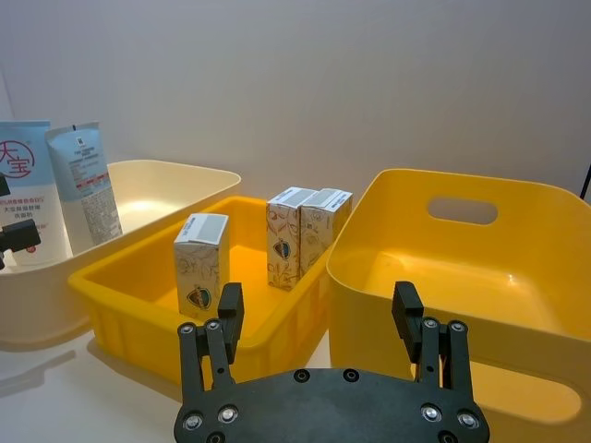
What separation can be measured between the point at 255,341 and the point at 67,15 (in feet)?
2.155

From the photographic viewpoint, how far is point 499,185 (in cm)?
42.0

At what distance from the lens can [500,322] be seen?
17.4 centimetres

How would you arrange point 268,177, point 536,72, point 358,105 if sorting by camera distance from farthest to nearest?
point 268,177 → point 358,105 → point 536,72

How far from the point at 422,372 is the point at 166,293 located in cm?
31.3

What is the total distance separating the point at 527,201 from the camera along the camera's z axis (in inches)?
16.28

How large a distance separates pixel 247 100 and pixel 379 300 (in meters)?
0.414

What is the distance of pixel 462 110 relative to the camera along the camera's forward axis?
423 mm

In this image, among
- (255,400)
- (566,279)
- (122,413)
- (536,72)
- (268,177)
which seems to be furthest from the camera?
(268,177)

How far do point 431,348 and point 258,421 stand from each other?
0.240 ft

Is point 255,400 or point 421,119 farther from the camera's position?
point 421,119

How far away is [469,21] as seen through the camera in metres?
0.390

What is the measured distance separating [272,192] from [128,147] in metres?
0.291

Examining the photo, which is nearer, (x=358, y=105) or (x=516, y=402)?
(x=516, y=402)

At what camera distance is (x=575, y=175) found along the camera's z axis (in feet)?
1.320

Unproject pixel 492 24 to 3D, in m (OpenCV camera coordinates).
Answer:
(0.208, -0.211, 0.383)

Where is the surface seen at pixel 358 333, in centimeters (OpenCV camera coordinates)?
(3.6, 6.5, 21.1)

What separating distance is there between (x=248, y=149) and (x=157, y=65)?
0.651ft

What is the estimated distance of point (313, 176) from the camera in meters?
0.526

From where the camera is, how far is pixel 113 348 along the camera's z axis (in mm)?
297

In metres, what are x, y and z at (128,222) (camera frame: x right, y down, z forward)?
(-0.268, 0.002, 0.575)

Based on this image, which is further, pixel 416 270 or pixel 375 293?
pixel 416 270

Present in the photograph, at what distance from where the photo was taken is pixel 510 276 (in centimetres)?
43.5
